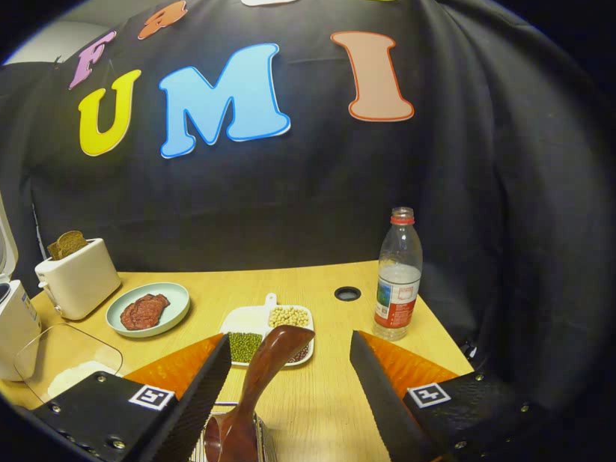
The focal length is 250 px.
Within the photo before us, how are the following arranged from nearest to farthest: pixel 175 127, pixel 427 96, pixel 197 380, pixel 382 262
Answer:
pixel 197 380 < pixel 382 262 < pixel 427 96 < pixel 175 127

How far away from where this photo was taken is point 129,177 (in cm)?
50.9

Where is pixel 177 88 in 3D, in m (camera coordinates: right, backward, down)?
(-0.317, -0.437, -0.415)

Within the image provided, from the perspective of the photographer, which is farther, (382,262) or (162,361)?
(382,262)

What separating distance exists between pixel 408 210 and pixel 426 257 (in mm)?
339

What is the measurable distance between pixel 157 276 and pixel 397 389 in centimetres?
69.5

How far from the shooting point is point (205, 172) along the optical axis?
502 mm

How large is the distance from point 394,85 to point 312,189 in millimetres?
333

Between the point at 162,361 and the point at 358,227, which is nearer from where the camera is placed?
the point at 162,361

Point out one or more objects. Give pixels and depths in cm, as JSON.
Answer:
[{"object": "wooden spoon", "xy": [250, 397], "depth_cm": 12.4}, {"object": "wooden table", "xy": [325, 404], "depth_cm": 21.8}]

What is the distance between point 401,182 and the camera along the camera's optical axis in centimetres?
49.2

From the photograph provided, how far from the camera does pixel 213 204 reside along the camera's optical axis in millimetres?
525

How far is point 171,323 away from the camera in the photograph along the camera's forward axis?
36.3 centimetres

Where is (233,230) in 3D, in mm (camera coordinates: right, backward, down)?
(-174, -545, -2)

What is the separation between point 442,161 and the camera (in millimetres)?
463

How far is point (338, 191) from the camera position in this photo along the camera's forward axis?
505 mm

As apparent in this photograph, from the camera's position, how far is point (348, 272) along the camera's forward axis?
533mm

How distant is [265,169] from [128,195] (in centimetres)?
40.8
